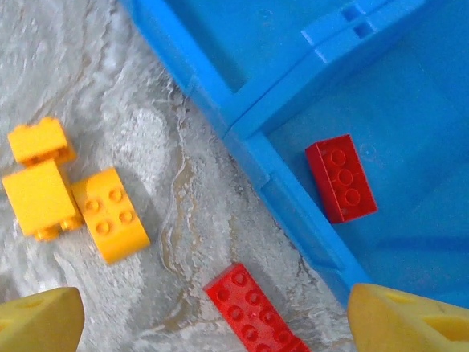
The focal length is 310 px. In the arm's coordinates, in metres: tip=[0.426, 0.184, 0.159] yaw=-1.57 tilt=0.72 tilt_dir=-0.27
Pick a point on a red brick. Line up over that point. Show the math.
Red brick: at (256, 314)
Going straight down, the gripper lands at: (172, 277)
Offset right in the image ≈ 0.056 m
Offset up in the image ≈ -0.024 m
Image right, in the arm's axes = (cos(yaw), sin(yaw)) = (cos(-1.57), sin(-1.57)) = (0.001, -1.000)
Image up, in the arm's axes = (-sin(yaw), cos(yaw)) = (1.000, 0.001)
Move = offset right × image right + offset up × image up = 0.056 × (0.001, -1.000) + (-0.024) × (1.000, 0.001) = (-0.024, -0.056) m
New position = tip + move = (0.426, 0.184) + (-0.024, -0.056) = (0.402, 0.128) m
Length of the move = √((-0.024)² + (-0.056)²) = 0.061 m
Lined up before moving (within 0.02 m)? 0.061 ≥ 0.02, so no
